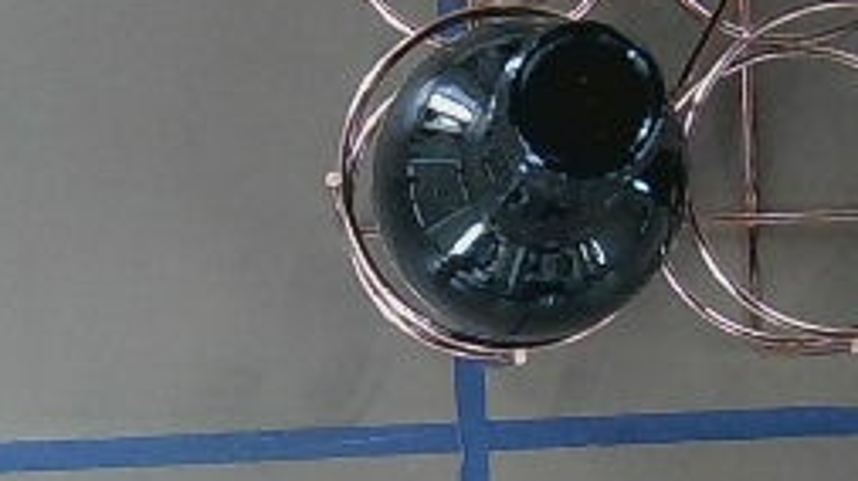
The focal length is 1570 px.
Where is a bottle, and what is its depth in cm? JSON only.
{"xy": [527, 157], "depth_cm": 25.7}
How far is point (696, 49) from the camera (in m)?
0.510
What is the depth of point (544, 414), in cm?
51.1
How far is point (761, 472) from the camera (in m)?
0.512
